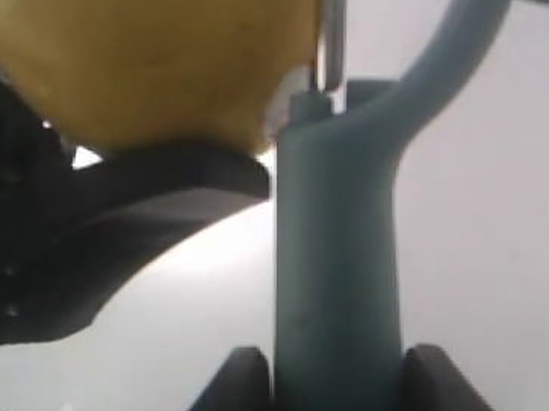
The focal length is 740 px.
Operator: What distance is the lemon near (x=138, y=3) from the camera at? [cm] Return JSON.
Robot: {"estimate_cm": 11.3}
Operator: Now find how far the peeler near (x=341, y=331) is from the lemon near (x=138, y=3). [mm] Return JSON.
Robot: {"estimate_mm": 57}
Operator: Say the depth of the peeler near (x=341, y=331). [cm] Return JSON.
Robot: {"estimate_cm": 10.2}
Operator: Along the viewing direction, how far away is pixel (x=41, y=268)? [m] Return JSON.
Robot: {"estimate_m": 0.137}
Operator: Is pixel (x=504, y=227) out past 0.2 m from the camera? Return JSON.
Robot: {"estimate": true}
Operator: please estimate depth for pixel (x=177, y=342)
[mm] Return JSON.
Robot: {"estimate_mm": 446}
